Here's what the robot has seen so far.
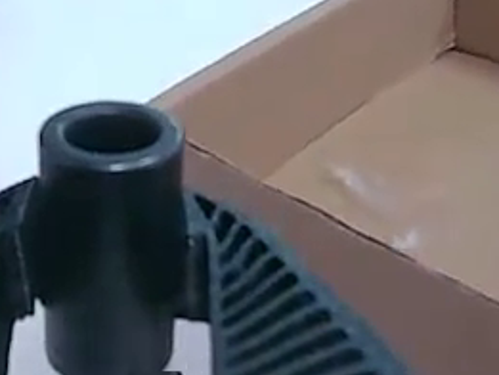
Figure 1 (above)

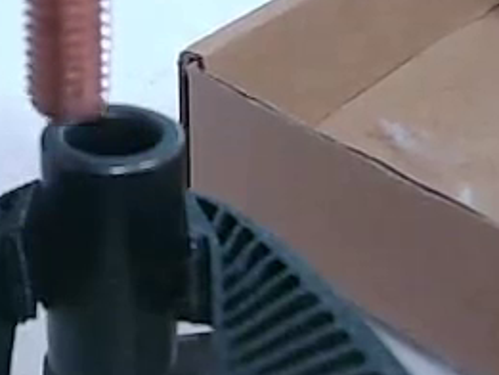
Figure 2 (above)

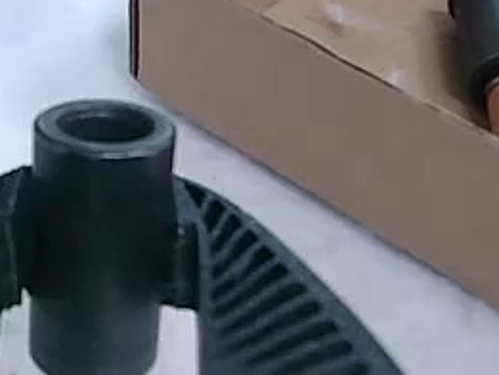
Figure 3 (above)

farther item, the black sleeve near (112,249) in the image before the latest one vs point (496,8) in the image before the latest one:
Point (496,8) in the image before the latest one.
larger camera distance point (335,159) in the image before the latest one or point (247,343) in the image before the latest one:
Point (335,159) in the image before the latest one.
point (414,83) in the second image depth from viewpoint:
10.2 in.
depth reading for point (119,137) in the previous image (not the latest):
4.7 in.
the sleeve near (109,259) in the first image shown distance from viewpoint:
4.4 in.
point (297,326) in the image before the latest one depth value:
3.9 in.
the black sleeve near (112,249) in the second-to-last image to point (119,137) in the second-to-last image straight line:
0.7 in.
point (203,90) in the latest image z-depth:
8.0 in.
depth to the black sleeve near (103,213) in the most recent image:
4.6 in.
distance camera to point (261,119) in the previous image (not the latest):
7.0 in.
